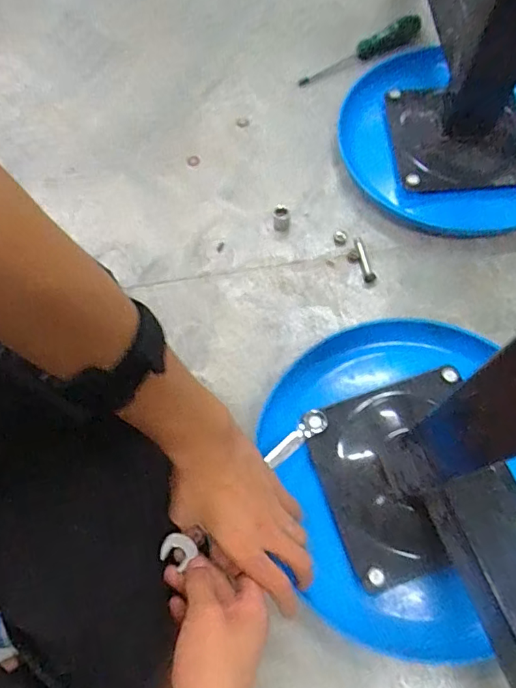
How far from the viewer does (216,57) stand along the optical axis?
71.3 cm

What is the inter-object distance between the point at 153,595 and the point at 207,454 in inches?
5.21

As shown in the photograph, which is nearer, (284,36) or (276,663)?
(276,663)

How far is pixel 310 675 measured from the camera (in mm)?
402

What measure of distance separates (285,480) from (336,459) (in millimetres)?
51

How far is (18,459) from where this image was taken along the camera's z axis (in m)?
0.345

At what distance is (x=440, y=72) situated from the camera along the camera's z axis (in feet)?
2.044

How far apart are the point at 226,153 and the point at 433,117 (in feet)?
0.859

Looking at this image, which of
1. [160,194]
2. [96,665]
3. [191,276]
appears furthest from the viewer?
[160,194]

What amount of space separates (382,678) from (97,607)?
23.5 centimetres

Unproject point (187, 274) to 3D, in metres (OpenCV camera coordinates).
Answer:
(-0.082, -0.081, 0.565)

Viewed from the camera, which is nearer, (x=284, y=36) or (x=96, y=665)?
(x=96, y=665)

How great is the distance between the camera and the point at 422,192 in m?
0.595

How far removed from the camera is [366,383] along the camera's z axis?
496 mm

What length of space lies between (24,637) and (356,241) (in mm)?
484

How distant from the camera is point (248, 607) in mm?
327

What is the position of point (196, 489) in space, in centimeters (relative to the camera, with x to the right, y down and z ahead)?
(-4.4, 10.4, 34.9)

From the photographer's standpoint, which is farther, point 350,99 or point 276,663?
point 350,99

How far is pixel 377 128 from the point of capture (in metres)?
0.620

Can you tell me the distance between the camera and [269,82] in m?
0.684

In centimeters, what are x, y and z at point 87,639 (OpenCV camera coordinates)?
(-12.6, 21.8, 36.0)

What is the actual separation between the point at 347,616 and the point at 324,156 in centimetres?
51.6

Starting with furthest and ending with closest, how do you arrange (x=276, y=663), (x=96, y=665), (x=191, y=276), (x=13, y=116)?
(x=13, y=116)
(x=191, y=276)
(x=276, y=663)
(x=96, y=665)
